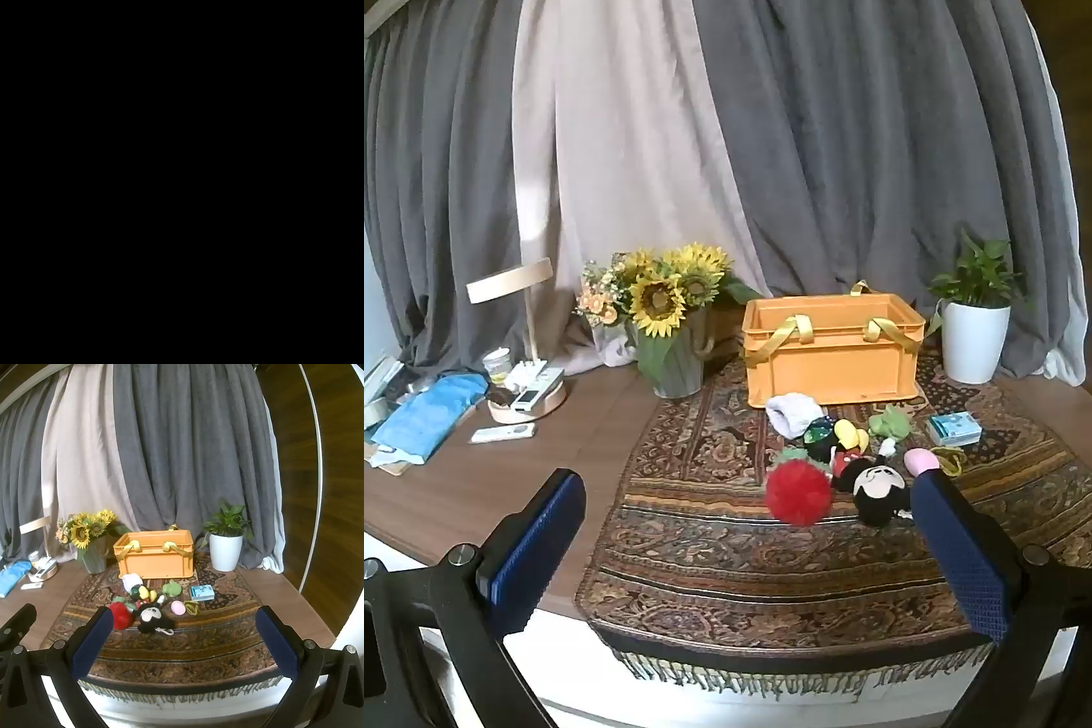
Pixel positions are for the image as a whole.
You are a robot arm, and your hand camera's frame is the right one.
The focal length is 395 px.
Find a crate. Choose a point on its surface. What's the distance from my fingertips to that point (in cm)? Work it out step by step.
Where the fingertips would meet: at (747, 461), depth ≈ 13.1 cm
Crate: at (830, 350), depth ≈ 61.5 cm
Ahead = object depth − fingertip depth = 61.5 − 13.1 = 48.4 cm
Right of the fingertips ≈ 13.0 cm
Down from the fingertips ≈ -4.7 cm
Distance = √(ahead² + right² + down²) = √(48.4² + 13.0² + (-4.7)²) = 50.3 cm
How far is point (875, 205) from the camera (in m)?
0.680
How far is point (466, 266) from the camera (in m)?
0.743
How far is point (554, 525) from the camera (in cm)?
8.5
